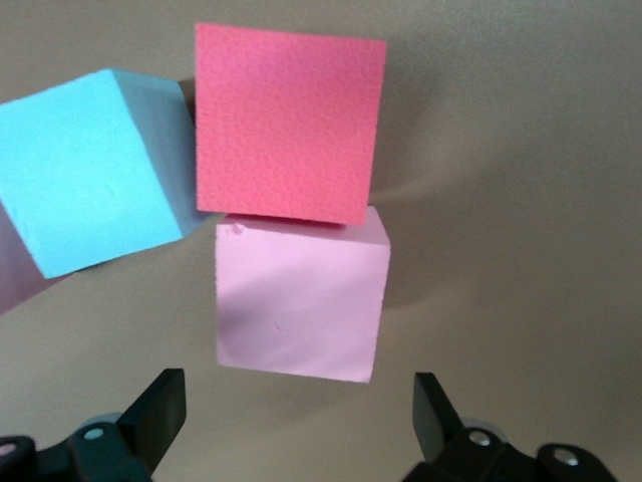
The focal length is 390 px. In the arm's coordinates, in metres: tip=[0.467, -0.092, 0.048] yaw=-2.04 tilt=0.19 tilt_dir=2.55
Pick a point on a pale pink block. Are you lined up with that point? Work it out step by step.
Pale pink block: at (299, 286)
Going straight down, the gripper lands at: (307, 328)
Offset right in the picture ≈ 0.002 m
Offset up in the picture ≈ 0.051 m
Picture right, in the arm's axes = (cos(yaw), sin(yaw)) = (cos(-2.04), sin(-2.04)) = (-0.452, -0.892)
Picture up, in the arm's axes = (-sin(yaw), cos(yaw)) = (0.892, -0.452)
Move = offset right * picture right + offset up * picture up = 0.002 * (-0.452, -0.892) + 0.051 * (0.892, -0.452) = (0.045, -0.025) m
Target = tip + move = (0.467, -0.092) + (0.045, -0.025) = (0.512, -0.117) m
Length of the move = sqrt(0.045^2 + (-0.025)^2) = 0.051 m
Lined up (within 0.02 m)? 0.051 >= 0.02, so no
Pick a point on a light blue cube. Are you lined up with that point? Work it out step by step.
Light blue cube: at (98, 178)
Going straight down, the gripper lands at: (307, 328)
Offset right in the picture ≈ -0.067 m
Offset up in the picture ≈ 0.092 m
Picture right, in the arm's axes = (cos(yaw), sin(yaw)) = (cos(-2.04), sin(-2.04)) = (-0.452, -0.892)
Picture up, in the arm's axes = (-sin(yaw), cos(yaw)) = (0.892, -0.452)
Move = offset right * picture right + offset up * picture up = -0.067 * (-0.452, -0.892) + 0.092 * (0.892, -0.452) = (0.112, 0.018) m
Target = tip + move = (0.467, -0.092) + (0.112, 0.018) = (0.579, -0.074) m
Length of the move = sqrt(0.112^2 + 0.018^2) = 0.113 m
Lined up (within 0.02 m)? 0.113 >= 0.02, so no
